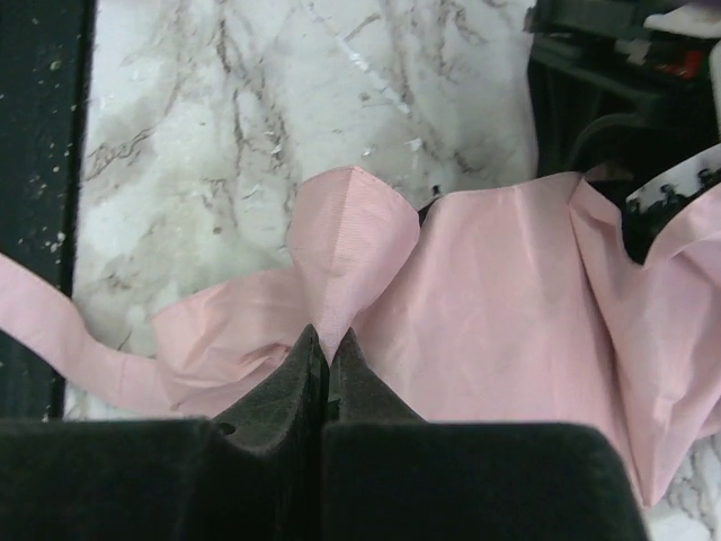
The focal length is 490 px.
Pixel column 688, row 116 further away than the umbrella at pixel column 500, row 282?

No

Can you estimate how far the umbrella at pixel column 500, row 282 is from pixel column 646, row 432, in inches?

3.5

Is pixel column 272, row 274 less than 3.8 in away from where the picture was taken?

No

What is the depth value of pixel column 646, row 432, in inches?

8.3

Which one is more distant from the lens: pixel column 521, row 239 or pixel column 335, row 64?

pixel column 335, row 64

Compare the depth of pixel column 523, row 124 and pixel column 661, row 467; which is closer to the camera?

pixel column 661, row 467

